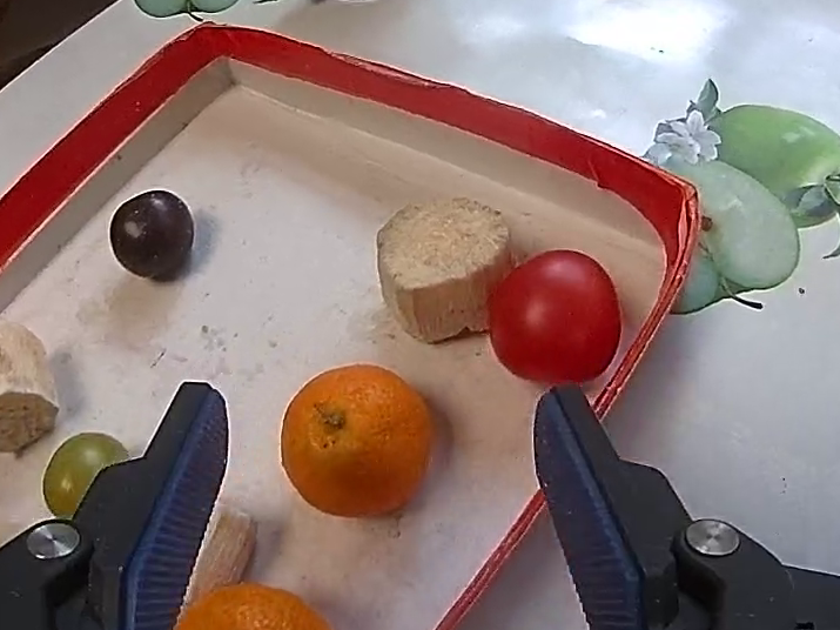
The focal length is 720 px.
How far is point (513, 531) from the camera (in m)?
0.13
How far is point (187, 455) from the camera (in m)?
0.10
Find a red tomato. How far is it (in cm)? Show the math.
Pixel: (556, 319)
Endpoints: (489, 317), (620, 317)
Size in pixels = 620 − 489 = 131 px
Real size ≈ 3.0 cm
Distance = focal length × real size ÷ size in pixels = 720 × 3.0 ÷ 131 = 16.5 cm
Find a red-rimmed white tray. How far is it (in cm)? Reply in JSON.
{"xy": [288, 143], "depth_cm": 26.0}
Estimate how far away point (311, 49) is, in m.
0.24
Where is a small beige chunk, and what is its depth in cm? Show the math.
Pixel: (445, 255)
Endpoints: (436, 201), (457, 334)
Size in pixels = √((457 − 436)² + (334 − 201)²) = 135 px
Real size ≈ 3.5 cm
Distance = focal length × real size ÷ size in pixels = 720 × 3.5 ÷ 135 = 18.7 cm
